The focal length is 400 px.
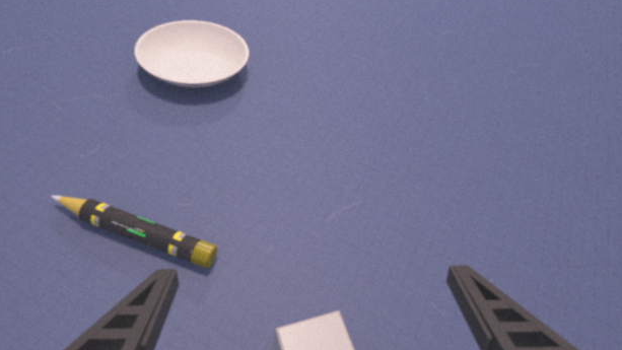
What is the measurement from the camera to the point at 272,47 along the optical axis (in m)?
0.494

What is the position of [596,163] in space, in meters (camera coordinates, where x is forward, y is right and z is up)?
(0.436, 0.309, 0.012)

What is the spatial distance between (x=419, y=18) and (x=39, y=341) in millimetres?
588

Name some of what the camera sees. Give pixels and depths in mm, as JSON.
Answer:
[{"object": "bowl", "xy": [192, 53], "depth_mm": 455}, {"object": "marker", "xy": [141, 230], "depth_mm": 287}]

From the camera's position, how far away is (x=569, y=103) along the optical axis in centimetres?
50.6

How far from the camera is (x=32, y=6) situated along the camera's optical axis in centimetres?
47.7

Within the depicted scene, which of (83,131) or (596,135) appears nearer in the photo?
(83,131)

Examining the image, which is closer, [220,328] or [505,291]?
[220,328]

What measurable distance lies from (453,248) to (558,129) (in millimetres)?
242

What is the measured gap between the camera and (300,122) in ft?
1.351

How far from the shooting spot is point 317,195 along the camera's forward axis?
35.3 cm

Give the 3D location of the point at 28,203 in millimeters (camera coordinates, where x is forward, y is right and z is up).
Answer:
(307, -218, -22)

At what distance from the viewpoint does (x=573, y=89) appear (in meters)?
0.529

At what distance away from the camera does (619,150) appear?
45.8cm

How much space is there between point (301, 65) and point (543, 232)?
1.012ft

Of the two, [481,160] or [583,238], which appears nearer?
[583,238]

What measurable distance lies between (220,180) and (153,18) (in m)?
0.275

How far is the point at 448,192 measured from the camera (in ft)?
1.240
